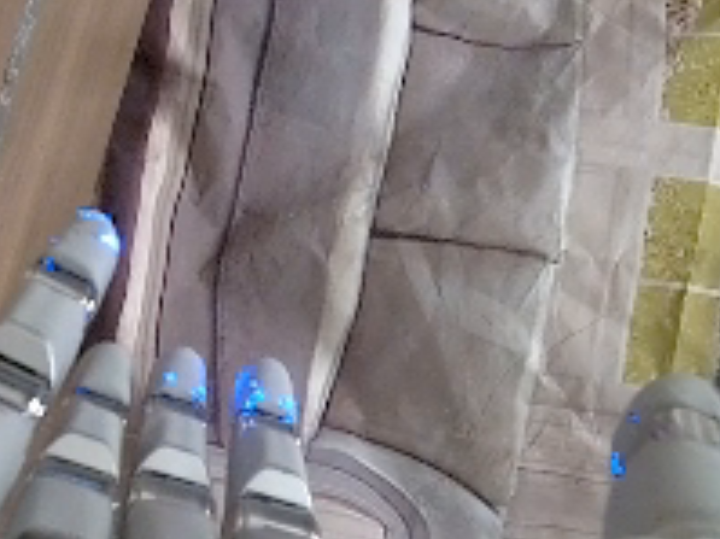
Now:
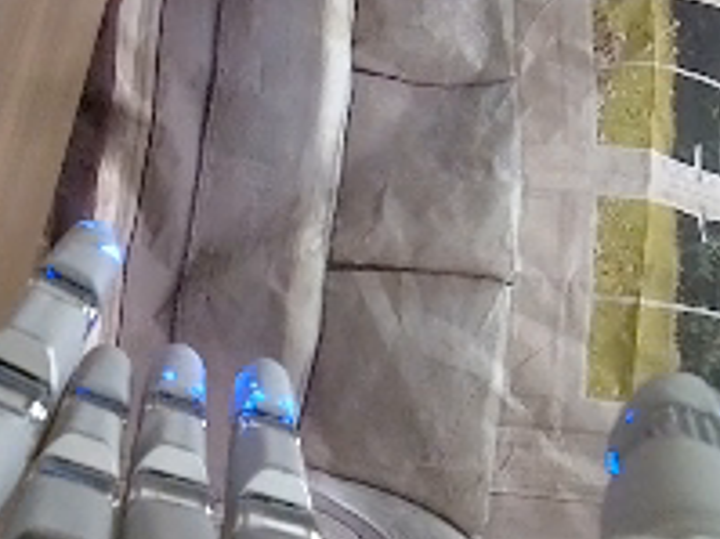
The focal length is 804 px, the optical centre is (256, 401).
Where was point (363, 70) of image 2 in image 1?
[423, 28]
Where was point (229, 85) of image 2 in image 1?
[284, 39]
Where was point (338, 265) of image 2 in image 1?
[381, 233]
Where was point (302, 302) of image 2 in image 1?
[343, 268]
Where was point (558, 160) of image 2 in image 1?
[616, 135]
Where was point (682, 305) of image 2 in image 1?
out of view
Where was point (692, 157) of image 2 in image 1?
out of view
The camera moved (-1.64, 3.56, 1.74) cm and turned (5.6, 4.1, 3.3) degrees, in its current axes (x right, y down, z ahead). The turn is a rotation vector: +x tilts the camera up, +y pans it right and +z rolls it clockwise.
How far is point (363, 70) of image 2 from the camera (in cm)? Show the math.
Match in image 1: (423, 28)
Lens distortion: small, but non-square pixels can throw off triangulation
Estimated depth ≈ 70.4 cm
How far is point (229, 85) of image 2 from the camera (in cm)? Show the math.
Match in image 1: (284, 39)
Lens distortion: small, but non-square pixels can throw off triangulation
Estimated depth ≈ 67.2 cm
